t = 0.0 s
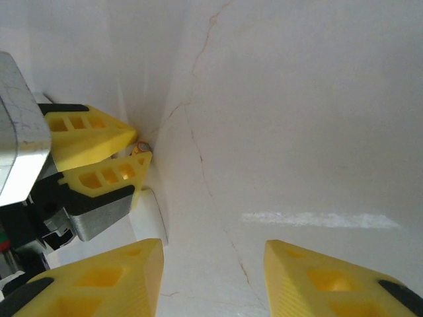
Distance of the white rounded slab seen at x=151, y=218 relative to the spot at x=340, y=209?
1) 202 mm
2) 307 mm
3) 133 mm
3) 133 mm
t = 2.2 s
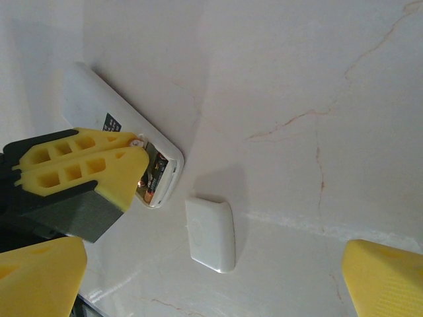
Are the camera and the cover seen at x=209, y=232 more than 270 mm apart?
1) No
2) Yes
1) No
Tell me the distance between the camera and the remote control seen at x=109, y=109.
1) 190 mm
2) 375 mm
1) 190 mm
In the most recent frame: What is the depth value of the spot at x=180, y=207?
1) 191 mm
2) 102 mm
1) 191 mm
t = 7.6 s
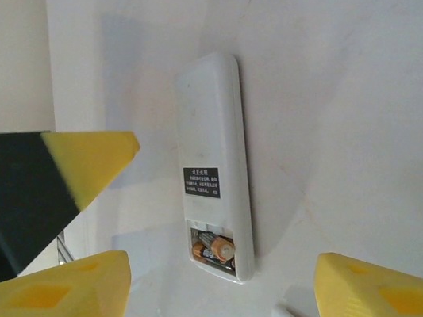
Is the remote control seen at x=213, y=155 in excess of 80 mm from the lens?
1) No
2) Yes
2) Yes
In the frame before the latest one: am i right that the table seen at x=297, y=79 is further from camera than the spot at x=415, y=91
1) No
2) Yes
2) Yes
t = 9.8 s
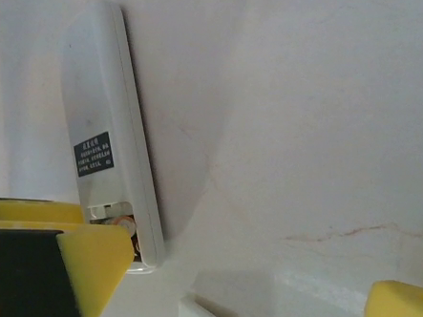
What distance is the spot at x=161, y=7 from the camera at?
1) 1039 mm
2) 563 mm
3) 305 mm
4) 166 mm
4) 166 mm
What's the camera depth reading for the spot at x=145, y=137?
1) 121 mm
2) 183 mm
2) 183 mm
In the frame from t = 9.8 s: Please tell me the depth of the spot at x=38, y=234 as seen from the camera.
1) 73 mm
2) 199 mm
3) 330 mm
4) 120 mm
4) 120 mm
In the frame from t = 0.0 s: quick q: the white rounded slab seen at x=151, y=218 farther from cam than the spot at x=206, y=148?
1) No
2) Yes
2) Yes
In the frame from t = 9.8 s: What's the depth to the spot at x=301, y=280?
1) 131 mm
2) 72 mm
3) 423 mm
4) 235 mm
1) 131 mm
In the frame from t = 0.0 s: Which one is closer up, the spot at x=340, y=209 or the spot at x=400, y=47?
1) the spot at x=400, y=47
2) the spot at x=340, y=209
1) the spot at x=400, y=47
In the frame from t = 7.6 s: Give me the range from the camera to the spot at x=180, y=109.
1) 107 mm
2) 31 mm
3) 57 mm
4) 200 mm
4) 200 mm
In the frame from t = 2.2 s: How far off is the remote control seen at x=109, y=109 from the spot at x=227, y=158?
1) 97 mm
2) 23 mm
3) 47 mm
1) 97 mm
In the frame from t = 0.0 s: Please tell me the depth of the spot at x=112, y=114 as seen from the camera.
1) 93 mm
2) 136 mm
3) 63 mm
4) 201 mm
4) 201 mm
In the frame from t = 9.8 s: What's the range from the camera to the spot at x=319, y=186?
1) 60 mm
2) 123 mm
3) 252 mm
2) 123 mm
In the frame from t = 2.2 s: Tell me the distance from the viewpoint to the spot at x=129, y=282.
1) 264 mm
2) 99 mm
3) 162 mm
1) 264 mm
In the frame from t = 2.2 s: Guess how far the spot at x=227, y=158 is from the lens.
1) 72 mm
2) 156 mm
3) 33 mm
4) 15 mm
2) 156 mm
